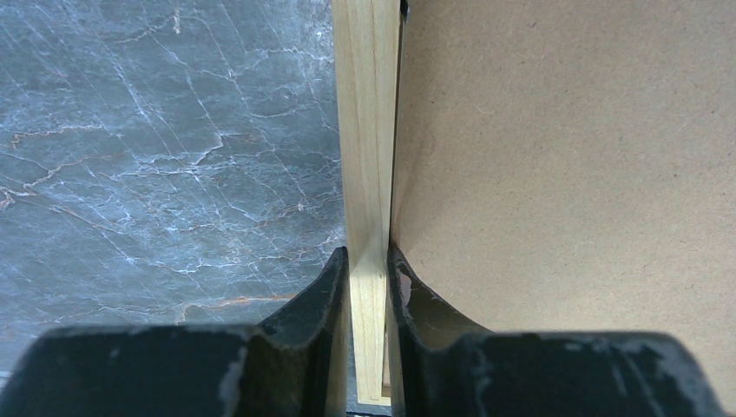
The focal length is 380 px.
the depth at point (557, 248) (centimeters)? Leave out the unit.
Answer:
14.0
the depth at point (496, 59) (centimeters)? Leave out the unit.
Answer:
9.3
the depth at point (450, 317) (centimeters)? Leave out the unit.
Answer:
8.0
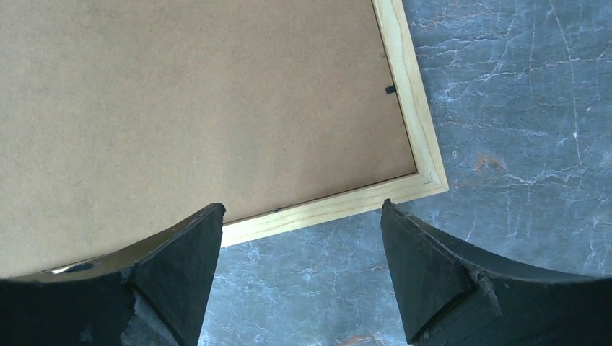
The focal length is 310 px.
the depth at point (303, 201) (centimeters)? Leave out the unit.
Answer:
22.7
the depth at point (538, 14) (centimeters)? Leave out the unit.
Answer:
19.0
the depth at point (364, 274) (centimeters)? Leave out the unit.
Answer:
23.4
